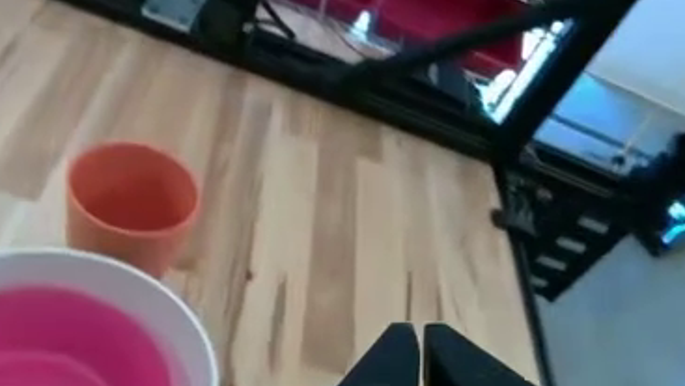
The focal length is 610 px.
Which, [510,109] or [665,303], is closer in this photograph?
[510,109]

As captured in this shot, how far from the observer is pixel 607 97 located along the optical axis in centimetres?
309.3

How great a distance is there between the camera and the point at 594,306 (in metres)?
2.110

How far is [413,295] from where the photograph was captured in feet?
1.832

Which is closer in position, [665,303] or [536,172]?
[536,172]

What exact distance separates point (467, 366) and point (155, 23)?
2.183 feet

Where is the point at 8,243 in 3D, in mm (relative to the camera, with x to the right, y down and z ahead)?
(-238, 36, 429)

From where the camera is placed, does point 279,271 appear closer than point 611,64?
Yes

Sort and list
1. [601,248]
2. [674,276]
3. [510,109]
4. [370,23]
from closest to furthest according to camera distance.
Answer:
[510,109]
[601,248]
[370,23]
[674,276]

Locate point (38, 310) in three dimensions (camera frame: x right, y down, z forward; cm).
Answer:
(-16.0, 6.2, 31.4)

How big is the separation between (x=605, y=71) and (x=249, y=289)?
110.91 inches

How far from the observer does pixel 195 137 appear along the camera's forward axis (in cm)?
59.3

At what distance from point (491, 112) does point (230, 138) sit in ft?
1.292

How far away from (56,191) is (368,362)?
45.9 centimetres

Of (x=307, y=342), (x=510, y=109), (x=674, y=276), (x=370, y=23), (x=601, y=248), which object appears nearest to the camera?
(x=307, y=342)

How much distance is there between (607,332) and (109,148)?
2.026 meters

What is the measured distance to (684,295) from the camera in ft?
7.907

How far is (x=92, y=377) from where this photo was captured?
33.1cm

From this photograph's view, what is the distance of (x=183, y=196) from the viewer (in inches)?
15.70

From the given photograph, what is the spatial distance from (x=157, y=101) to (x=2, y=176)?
0.585 feet

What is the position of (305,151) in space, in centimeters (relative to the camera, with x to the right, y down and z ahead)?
(-4.0, -4.2, 64.8)

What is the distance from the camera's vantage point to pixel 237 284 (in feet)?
1.593

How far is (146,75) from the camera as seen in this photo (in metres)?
0.631
